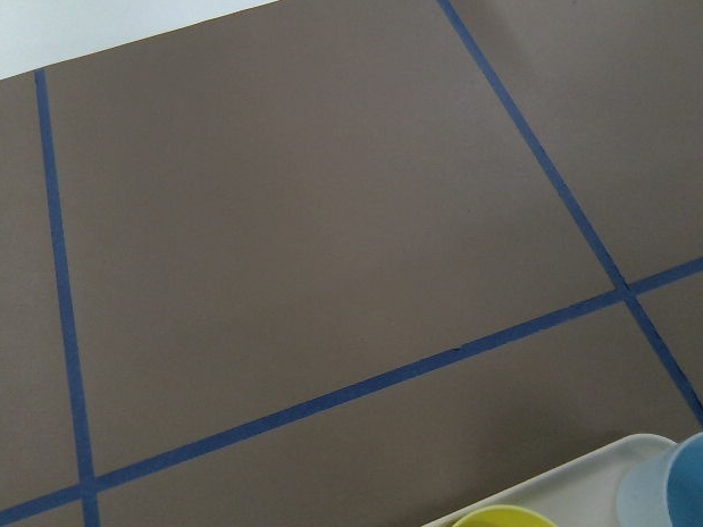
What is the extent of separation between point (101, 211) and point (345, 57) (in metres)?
0.261

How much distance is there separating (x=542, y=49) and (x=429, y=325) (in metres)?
0.295

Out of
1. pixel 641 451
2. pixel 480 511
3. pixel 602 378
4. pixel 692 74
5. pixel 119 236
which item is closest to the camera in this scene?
pixel 480 511

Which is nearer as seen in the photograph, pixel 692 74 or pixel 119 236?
pixel 119 236

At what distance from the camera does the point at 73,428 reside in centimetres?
36.5

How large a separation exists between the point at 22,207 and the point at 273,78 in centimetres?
24.5

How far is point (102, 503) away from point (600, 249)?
15.63 inches

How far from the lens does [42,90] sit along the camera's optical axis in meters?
0.501

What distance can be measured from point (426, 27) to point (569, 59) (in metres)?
0.137

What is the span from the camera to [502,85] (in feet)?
1.571

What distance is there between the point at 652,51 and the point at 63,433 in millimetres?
586

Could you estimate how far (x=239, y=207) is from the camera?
0.436 meters

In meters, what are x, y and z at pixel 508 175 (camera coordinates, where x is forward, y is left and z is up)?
(0.438, -0.130, 0.073)

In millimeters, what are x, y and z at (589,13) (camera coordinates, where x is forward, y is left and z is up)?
(512, -231, 243)

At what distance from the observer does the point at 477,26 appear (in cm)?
51.1

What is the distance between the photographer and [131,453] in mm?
357

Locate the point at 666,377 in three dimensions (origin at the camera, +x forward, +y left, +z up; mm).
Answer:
(363, -217, -79)

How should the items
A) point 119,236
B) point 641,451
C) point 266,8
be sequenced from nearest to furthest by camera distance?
point 641,451
point 119,236
point 266,8

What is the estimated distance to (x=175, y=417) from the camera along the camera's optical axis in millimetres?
366

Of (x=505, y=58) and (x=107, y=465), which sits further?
(x=505, y=58)

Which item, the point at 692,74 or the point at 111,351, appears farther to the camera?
the point at 692,74

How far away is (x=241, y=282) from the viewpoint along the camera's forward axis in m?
0.407

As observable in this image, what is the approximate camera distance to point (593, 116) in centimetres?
46.0
